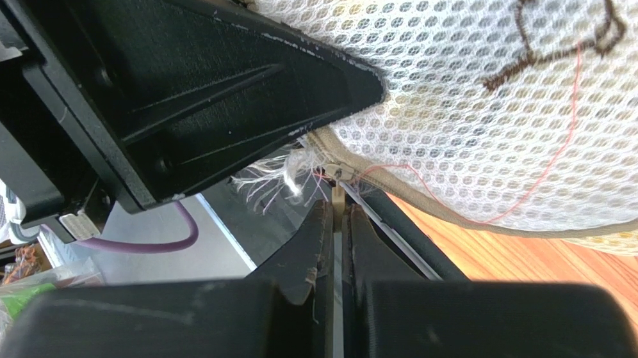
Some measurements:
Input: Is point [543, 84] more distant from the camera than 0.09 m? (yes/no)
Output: yes
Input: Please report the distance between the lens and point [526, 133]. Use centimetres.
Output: Roughly 13.4 cm.
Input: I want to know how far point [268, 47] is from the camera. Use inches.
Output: Around 4.6 in.
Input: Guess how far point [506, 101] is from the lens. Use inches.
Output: Point [506, 101] sits about 5.3 in away.
